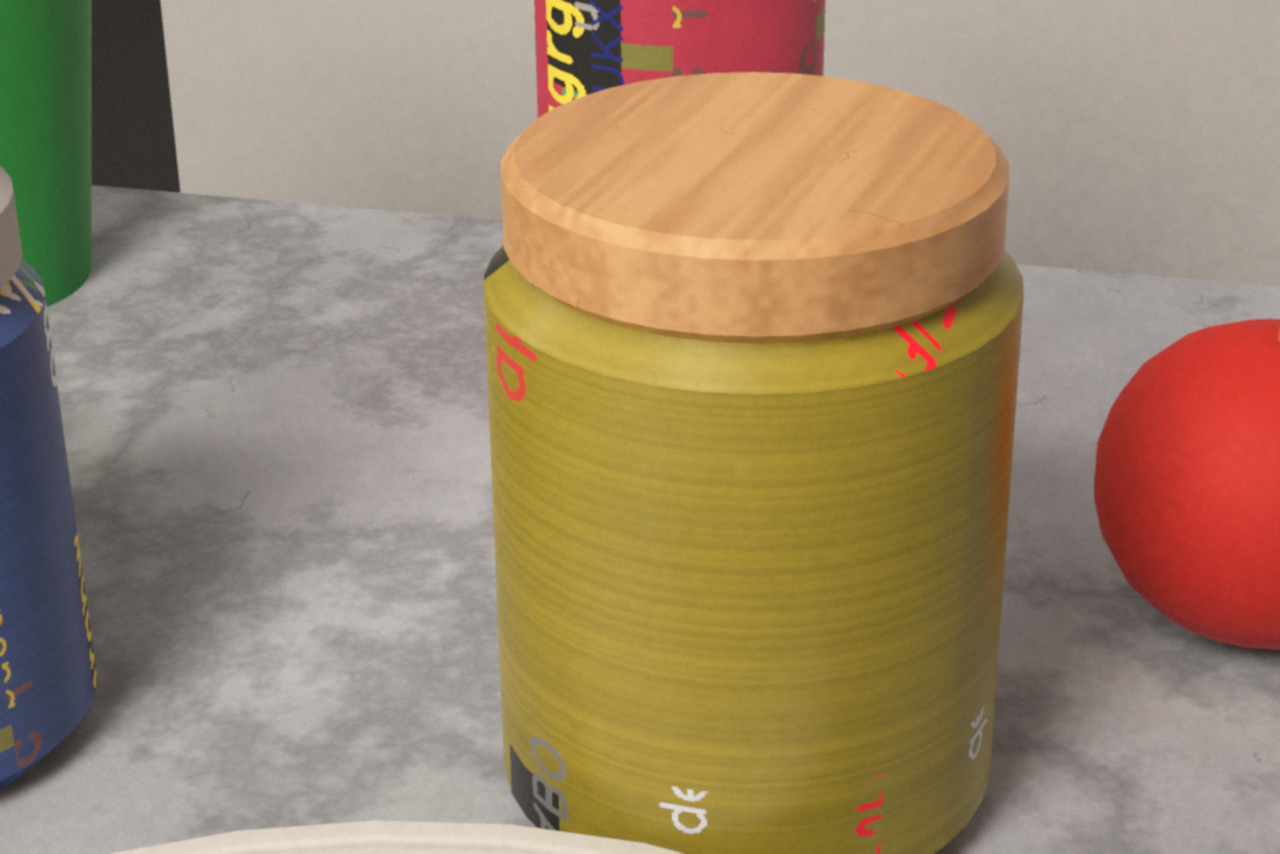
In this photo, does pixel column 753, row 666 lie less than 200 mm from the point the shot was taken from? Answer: No.
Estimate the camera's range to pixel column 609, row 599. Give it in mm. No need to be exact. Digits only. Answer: 334
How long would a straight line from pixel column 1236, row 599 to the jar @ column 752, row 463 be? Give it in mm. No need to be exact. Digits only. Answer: 122
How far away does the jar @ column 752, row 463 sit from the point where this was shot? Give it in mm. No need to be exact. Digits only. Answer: 317
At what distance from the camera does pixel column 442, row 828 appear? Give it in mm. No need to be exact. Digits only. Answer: 351
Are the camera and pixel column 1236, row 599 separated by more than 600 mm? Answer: No.
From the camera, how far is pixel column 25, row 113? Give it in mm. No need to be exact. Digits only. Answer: 535
